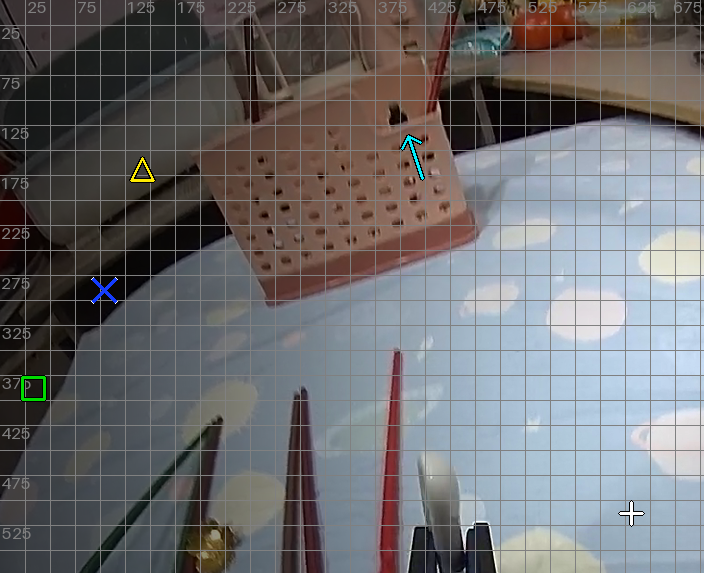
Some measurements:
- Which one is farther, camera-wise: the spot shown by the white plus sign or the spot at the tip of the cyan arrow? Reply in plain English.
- the spot at the tip of the cyan arrow
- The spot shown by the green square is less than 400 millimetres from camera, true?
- No.
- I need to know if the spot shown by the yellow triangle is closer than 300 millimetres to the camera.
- No.
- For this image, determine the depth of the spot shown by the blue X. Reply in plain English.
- I'd say 793 millimetres.
